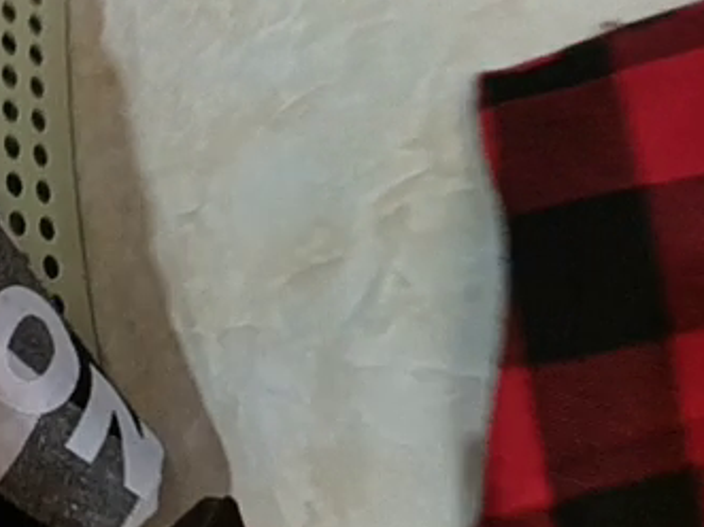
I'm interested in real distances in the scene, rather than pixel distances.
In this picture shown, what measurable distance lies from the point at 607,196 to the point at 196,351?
151mm

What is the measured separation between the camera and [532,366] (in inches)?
7.44

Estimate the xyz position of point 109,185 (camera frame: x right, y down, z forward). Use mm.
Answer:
(-98, -29, 281)

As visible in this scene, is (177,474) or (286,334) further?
(177,474)

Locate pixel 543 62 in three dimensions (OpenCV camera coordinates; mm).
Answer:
(55, -58, 198)

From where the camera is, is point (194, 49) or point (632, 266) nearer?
point (632, 266)

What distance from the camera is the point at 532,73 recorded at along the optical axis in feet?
0.653

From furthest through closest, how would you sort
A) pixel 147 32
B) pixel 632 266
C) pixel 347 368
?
pixel 147 32 > pixel 347 368 > pixel 632 266

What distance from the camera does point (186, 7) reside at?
0.878 ft

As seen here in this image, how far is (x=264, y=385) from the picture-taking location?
24.1 cm

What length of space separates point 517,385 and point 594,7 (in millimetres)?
111

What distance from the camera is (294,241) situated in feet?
0.780

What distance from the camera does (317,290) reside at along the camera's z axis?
23.3 centimetres

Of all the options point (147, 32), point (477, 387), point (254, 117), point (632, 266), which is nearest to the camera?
point (632, 266)

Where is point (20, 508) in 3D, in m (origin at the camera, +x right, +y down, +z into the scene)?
(-0.094, 0.070, 0.183)

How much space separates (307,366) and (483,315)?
62 mm

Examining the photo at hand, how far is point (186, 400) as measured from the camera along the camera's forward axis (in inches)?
10.12

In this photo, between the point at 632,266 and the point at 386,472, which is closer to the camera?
the point at 632,266

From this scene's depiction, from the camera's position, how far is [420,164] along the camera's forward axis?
8.58 inches

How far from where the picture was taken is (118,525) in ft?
0.656

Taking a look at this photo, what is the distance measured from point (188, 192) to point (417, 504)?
13.5cm

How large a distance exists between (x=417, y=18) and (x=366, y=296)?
9.0cm
